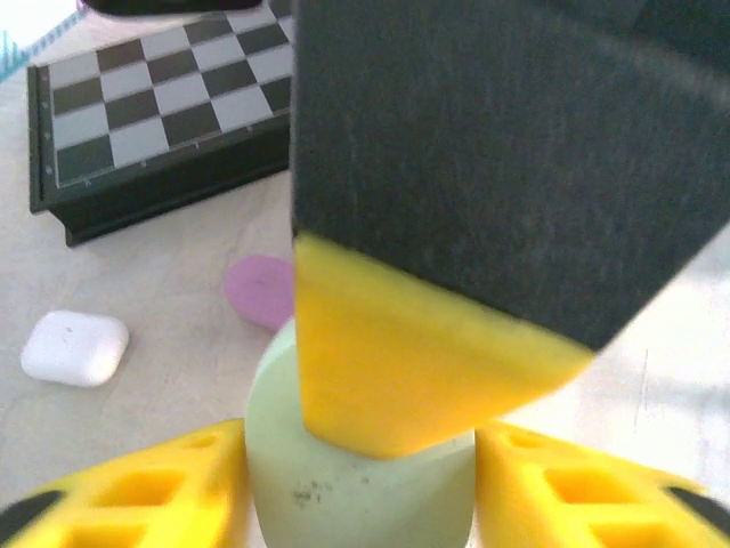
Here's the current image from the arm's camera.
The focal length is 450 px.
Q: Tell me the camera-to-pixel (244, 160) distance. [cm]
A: 33.9
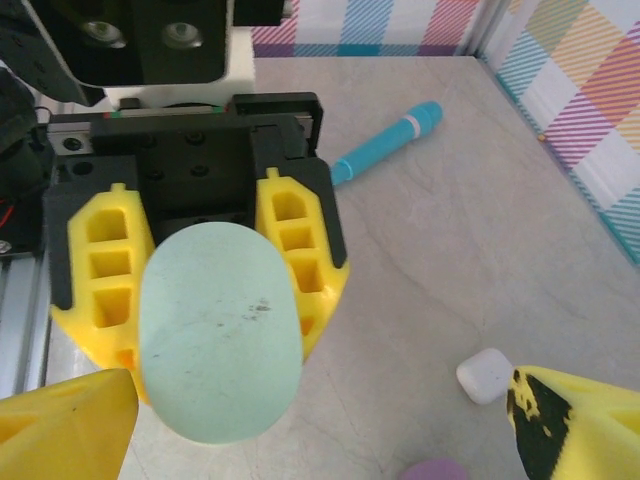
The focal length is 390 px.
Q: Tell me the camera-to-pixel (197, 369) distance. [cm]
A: 9.3
